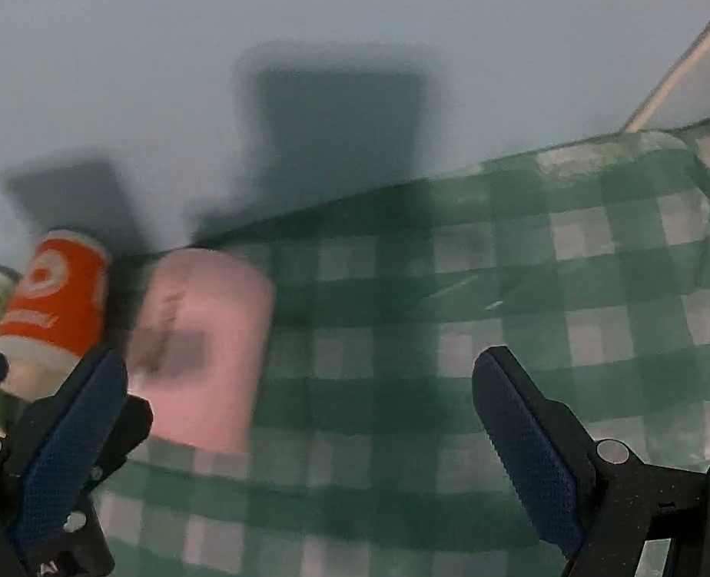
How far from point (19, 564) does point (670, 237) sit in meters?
0.288

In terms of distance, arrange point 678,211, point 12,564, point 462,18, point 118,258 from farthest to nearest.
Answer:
point 118,258 > point 678,211 > point 462,18 > point 12,564

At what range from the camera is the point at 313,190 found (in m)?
0.284

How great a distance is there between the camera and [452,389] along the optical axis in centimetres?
23.1

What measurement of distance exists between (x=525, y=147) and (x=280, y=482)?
0.233 metres

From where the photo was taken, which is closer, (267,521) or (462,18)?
(462,18)

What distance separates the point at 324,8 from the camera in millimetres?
171

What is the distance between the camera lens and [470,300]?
247mm

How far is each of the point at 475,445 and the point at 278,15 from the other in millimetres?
214

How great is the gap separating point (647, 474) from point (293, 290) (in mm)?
231

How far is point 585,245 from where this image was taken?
237 millimetres

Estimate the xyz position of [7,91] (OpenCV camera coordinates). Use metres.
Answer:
(-0.176, -0.096, 0.178)

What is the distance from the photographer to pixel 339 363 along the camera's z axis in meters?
0.253

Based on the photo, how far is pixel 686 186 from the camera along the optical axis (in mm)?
225

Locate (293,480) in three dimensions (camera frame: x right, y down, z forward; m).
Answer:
(-0.030, 0.101, 0.233)

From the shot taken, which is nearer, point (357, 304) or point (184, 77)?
point (184, 77)

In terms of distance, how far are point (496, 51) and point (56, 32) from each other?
0.673ft

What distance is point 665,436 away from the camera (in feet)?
0.613

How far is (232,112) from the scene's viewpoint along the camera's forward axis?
219 mm

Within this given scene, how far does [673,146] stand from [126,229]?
1.193 feet

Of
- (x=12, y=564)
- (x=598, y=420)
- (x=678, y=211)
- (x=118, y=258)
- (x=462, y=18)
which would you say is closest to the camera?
(x=12, y=564)

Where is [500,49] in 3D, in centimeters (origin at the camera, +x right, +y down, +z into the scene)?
(7.2, -11.0, 19.7)

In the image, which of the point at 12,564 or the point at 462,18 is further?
the point at 462,18
